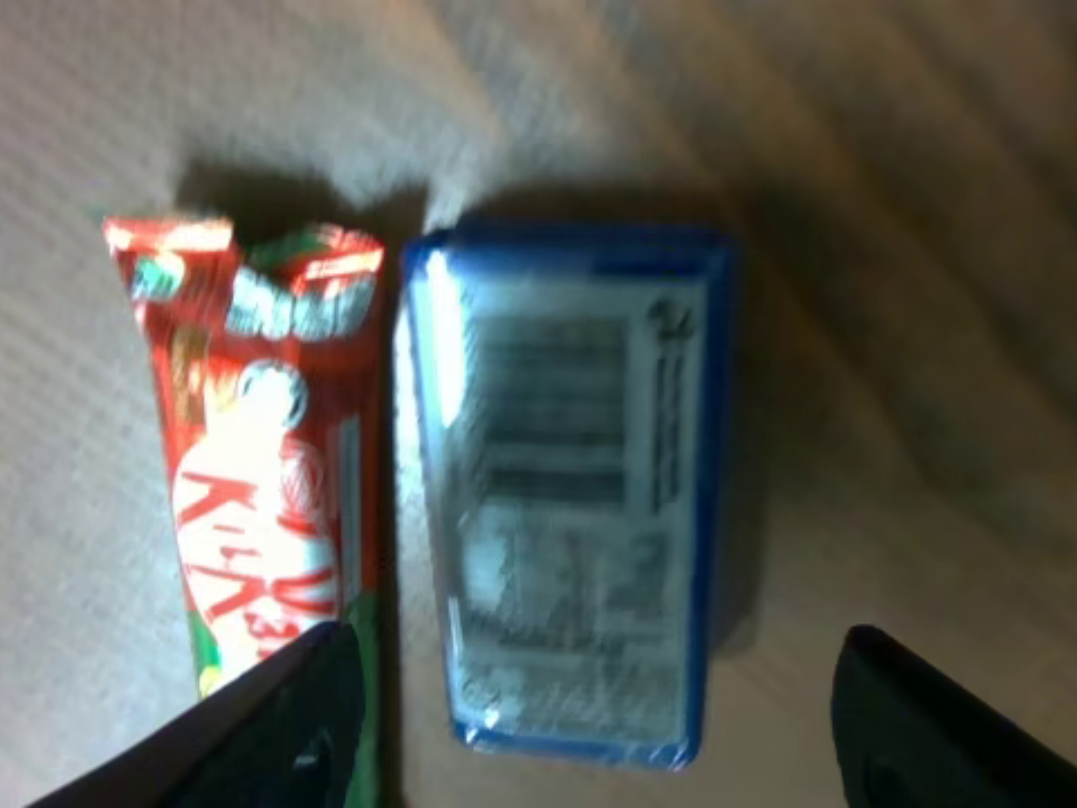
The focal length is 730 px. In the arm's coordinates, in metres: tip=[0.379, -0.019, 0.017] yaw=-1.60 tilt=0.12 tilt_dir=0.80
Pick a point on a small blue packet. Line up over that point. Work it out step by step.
Small blue packet: at (568, 313)
Going straight down, the gripper lands at: (587, 635)
Error right in the picture: about -0.003 m
Error up in the picture: about 0.045 m
Picture right, in the arm's axes = (cos(yaw), sin(yaw)) = (cos(-1.60), sin(-1.60)) = (-0.029, -1.000)
Picture up, in the arm's axes = (-sin(yaw), cos(yaw)) = (1.000, -0.029)
Move = error right * picture right + error up * picture up = -0.003 * (-0.029, -1.000) + 0.045 * (1.000, -0.029) = (0.045, 0.002) m
New position = tip + move = (0.379, -0.019) + (0.045, 0.002) = (0.424, -0.017) m
Length of the move = sqrt(0.045^2 + 0.002^2) = 0.045 m
Lined up before the move (within 0.02 m)? 0.045 >= 0.02, so no
